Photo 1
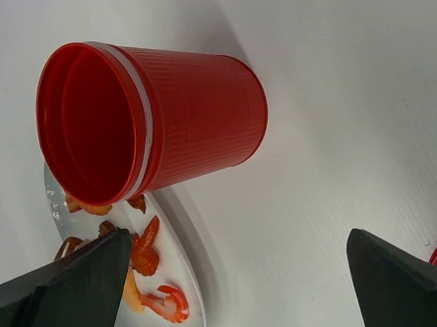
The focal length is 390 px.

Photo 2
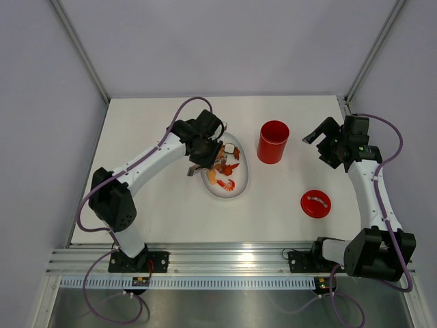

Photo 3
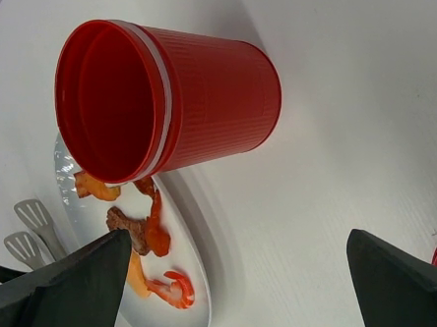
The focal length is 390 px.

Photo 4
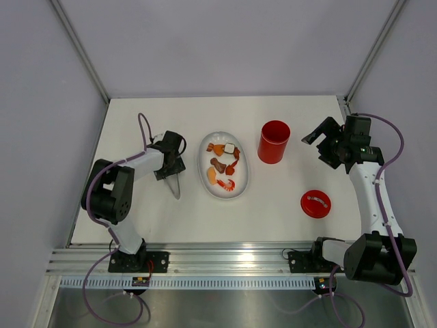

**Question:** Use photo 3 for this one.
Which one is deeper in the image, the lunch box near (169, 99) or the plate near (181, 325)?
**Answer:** The plate, by depth.

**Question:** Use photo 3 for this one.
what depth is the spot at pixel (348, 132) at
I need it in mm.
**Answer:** It's 311 millimetres away.

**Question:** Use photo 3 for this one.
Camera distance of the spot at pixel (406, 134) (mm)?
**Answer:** It's 283 millimetres away.

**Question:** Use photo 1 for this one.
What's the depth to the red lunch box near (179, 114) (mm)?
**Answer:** Its depth is about 247 millimetres.

